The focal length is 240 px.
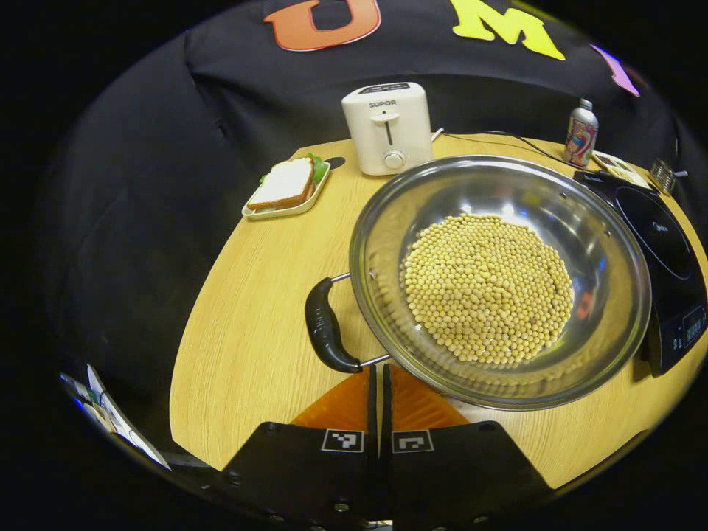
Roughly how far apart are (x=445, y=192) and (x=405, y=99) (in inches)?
6.75

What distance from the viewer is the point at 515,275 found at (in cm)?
18.5

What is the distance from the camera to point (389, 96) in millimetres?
244

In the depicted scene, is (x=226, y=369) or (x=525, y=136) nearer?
(x=226, y=369)

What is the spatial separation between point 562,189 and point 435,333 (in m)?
0.224

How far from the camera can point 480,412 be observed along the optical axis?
127 mm

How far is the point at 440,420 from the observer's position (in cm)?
7.6

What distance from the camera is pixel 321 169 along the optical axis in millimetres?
391

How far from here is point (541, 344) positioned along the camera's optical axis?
139 mm

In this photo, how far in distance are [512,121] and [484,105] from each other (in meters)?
0.100

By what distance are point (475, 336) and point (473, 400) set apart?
0.081m

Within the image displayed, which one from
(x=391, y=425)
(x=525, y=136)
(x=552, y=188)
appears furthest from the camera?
(x=525, y=136)

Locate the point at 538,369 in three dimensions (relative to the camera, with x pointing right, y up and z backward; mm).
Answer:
(136, -90, -121)

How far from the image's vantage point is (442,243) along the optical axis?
8.89 inches

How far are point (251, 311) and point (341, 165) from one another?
34.8 cm

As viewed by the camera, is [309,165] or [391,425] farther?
[309,165]

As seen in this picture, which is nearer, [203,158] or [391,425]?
[391,425]

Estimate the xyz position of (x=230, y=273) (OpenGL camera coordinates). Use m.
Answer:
(-0.180, -0.013, -0.309)

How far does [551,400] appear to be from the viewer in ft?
0.243

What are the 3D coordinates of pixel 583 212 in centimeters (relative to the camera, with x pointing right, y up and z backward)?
(24.0, 6.9, -15.5)

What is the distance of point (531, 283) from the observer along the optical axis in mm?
175

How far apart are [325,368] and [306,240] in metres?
0.188

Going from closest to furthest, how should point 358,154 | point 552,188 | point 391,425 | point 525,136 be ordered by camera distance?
point 391,425 → point 552,188 → point 358,154 → point 525,136
